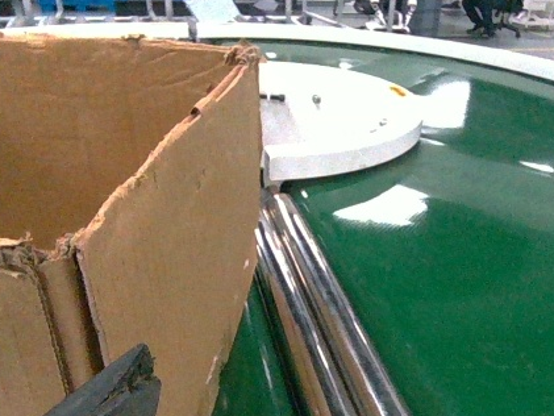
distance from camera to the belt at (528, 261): 55 centimetres
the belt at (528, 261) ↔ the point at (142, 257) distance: 48 centimetres
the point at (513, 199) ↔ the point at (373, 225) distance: 22 centimetres
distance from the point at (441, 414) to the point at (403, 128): 53 centimetres
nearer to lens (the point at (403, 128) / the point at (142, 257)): the point at (142, 257)
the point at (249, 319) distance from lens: 46 centimetres
